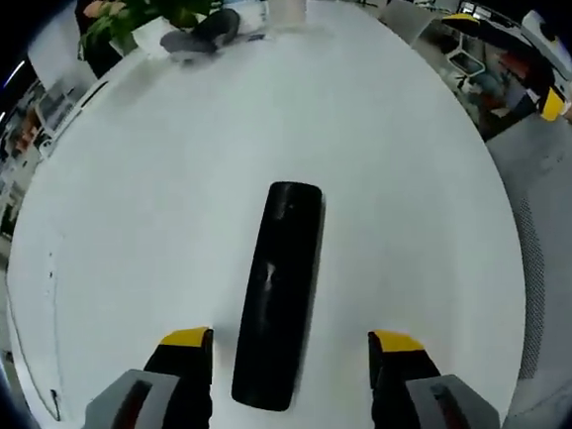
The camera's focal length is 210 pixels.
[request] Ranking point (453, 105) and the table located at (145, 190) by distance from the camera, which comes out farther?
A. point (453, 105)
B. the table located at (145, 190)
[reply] A.
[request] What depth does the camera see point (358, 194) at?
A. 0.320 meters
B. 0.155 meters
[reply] B.
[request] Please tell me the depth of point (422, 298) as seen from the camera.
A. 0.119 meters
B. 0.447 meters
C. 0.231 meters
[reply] A.
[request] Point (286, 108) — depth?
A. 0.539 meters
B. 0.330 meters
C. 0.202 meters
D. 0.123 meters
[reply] C.
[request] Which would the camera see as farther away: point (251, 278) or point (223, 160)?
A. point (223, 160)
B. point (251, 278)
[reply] A.
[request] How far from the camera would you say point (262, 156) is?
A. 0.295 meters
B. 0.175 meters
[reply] B.
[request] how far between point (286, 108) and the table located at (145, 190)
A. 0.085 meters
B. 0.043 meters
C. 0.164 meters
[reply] C.
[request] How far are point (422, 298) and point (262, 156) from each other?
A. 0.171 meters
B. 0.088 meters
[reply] A.
